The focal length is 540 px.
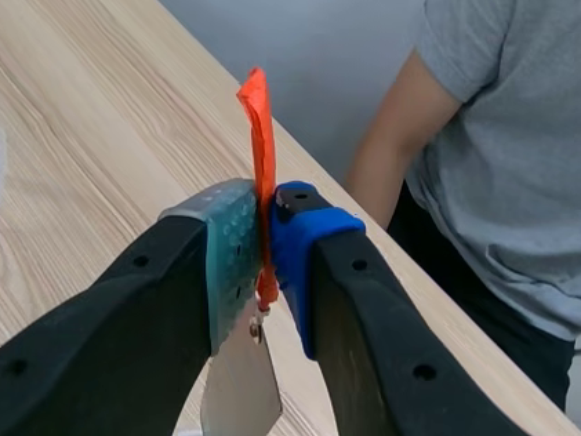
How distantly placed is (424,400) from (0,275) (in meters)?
0.43

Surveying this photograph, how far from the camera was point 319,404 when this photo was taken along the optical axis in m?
0.43

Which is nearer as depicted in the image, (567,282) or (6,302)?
(6,302)

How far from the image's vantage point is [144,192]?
0.50 m

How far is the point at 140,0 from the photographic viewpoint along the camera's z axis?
2.215 feet

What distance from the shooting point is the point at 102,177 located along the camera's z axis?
0.50 m

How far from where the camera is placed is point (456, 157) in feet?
2.45

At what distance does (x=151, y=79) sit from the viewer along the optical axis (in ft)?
1.96

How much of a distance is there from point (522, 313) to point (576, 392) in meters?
0.87

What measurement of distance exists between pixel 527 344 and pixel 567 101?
35.3 centimetres

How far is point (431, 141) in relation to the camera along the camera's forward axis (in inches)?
30.40

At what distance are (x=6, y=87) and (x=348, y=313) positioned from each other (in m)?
0.55

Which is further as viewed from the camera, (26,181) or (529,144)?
(529,144)

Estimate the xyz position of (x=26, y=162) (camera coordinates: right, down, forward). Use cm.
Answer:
(-23.3, -5.0, 48.6)

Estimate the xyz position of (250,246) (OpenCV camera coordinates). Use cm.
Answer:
(-0.9, 0.6, 12.7)

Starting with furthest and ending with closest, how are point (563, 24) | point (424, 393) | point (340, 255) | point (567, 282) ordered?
point (567, 282), point (563, 24), point (340, 255), point (424, 393)

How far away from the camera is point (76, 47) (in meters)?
0.59
